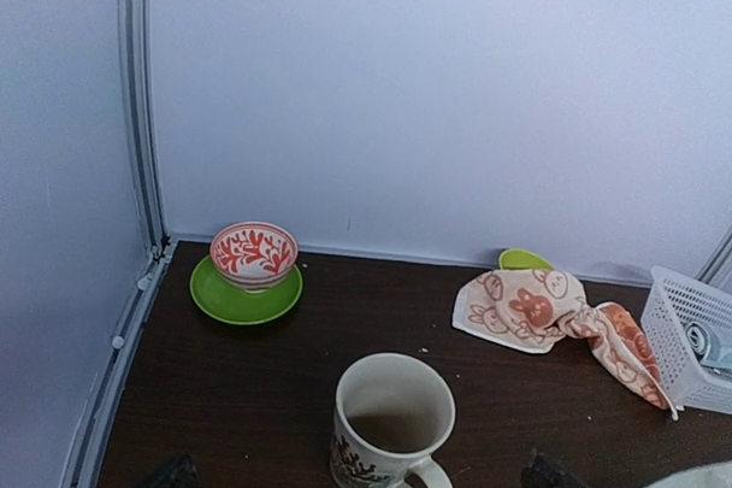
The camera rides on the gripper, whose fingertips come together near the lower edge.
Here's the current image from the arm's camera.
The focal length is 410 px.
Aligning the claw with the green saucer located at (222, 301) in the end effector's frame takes 179 mm left and 156 mm down.
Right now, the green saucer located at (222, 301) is 448 mm from the gripper tips.
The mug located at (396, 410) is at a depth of 347 mm.
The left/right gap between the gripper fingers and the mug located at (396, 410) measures 33 mm right.
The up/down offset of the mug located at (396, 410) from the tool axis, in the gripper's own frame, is 169 mm down.
